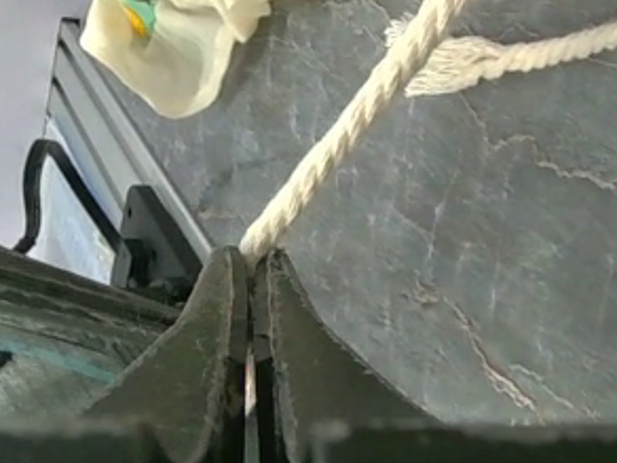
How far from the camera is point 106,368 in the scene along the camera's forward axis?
0.145m

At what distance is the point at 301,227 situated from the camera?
0.979 feet

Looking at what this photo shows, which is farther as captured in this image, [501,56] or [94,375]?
[501,56]

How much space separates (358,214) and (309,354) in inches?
6.74

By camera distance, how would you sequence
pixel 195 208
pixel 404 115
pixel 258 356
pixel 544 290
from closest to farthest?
pixel 258 356, pixel 544 290, pixel 404 115, pixel 195 208

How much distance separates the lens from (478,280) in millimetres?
221

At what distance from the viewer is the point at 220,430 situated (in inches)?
3.01

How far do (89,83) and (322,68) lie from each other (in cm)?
27.9

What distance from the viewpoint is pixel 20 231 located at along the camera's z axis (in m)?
0.661

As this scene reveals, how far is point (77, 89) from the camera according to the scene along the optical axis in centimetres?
54.2

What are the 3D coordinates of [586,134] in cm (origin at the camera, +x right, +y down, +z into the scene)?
(6.3, -2.2, 19.0)

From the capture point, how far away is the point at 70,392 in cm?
14.9

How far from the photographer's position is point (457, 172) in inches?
8.94

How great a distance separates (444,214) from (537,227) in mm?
34

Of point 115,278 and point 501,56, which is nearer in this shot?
point 501,56

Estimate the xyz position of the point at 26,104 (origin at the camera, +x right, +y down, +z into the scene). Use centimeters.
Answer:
(-21.2, -9.5, 60.4)

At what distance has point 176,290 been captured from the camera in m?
0.356

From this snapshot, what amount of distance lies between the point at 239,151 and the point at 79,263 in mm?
229

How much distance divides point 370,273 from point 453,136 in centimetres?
5.6

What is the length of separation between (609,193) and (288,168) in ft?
0.462

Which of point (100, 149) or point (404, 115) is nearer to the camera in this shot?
point (404, 115)

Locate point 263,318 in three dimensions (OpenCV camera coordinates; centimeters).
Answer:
(-0.6, 1.1, 11.2)

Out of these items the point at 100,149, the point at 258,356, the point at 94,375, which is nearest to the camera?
the point at 258,356
